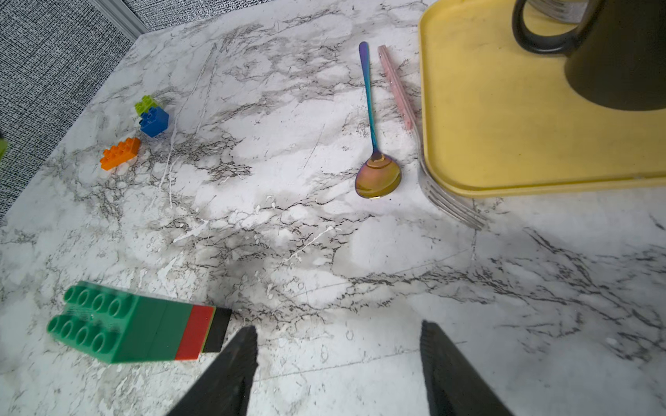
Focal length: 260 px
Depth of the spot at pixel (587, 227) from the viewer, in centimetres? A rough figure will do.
16 cm
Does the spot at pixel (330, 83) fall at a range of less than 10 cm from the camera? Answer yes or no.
No
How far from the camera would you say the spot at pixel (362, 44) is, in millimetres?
312 mm
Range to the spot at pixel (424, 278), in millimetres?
189 mm
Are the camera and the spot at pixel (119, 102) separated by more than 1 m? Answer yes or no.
No
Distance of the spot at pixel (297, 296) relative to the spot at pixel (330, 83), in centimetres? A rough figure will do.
23 cm
